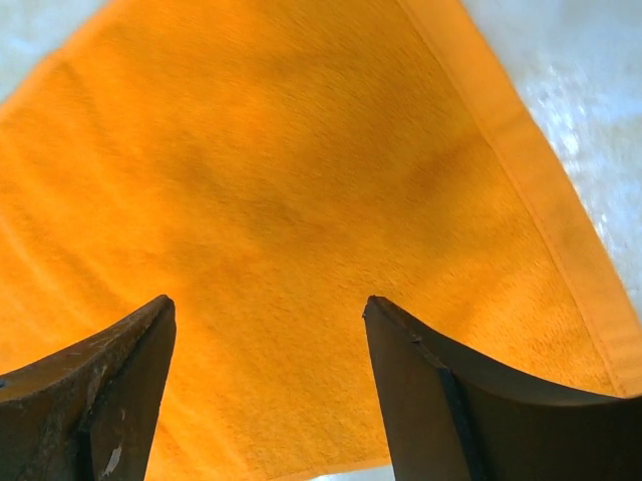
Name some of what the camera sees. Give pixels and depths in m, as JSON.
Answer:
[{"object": "orange towel", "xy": [280, 200], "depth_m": 0.187}]

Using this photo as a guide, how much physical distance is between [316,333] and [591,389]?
112 millimetres

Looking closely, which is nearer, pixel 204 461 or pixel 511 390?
pixel 511 390

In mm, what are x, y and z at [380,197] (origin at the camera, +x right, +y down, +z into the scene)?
(23, -17, 176)

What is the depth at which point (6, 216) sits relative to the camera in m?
0.235

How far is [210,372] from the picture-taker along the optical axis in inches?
9.04

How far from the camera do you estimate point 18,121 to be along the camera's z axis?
0.695ft

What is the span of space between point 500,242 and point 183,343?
6.41 inches

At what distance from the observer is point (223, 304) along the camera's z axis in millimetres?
213

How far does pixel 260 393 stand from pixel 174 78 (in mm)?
159

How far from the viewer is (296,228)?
7.46 inches

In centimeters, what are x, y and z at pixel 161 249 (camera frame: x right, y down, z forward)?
(-8.1, 0.4, 21.3)

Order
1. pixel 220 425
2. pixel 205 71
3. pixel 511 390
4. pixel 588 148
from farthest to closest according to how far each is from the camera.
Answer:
1. pixel 220 425
2. pixel 205 71
3. pixel 588 148
4. pixel 511 390

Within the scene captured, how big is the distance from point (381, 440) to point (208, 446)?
0.343 ft

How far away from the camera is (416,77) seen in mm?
159

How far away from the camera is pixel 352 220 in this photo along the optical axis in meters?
0.182

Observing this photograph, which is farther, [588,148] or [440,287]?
[440,287]

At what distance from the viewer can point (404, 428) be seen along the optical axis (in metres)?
0.108
